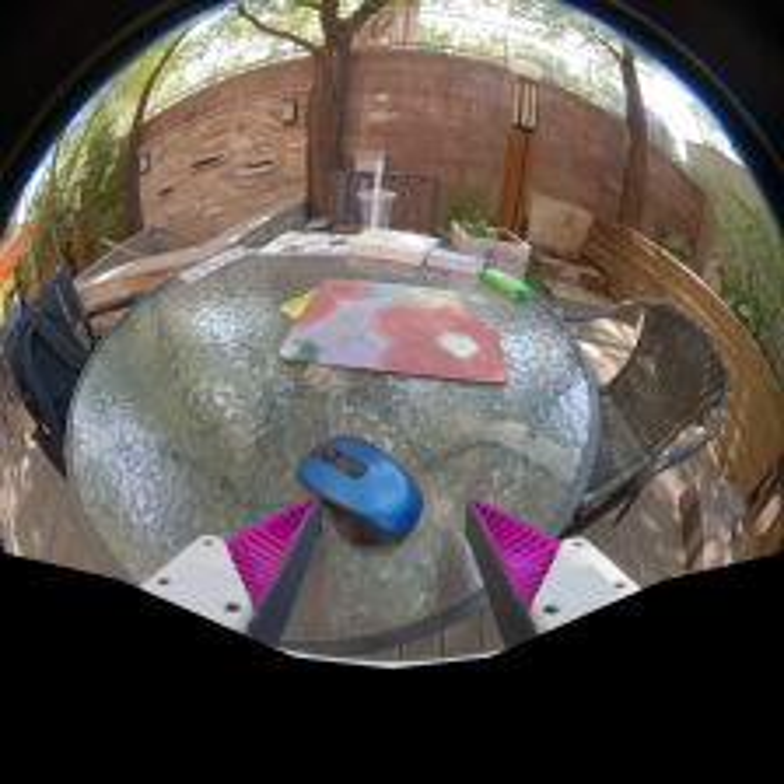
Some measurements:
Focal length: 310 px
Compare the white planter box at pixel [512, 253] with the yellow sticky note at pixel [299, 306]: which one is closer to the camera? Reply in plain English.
The nearer one is the yellow sticky note.
